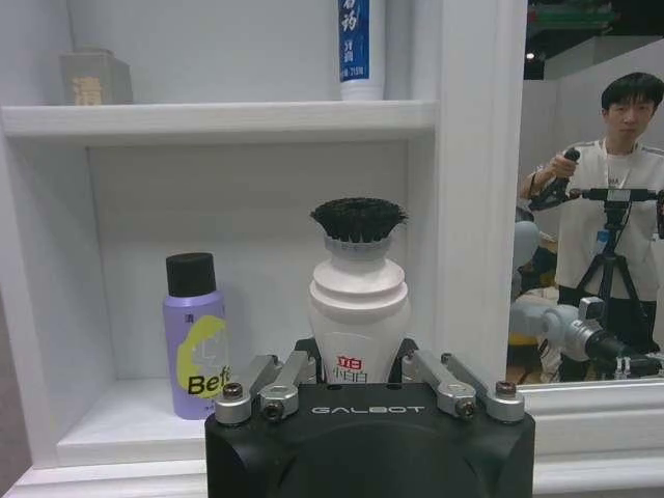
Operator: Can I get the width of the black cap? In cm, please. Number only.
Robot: 3.3
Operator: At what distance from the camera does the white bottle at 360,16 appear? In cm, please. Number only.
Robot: 29.2
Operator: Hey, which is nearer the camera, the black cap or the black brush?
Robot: black brush
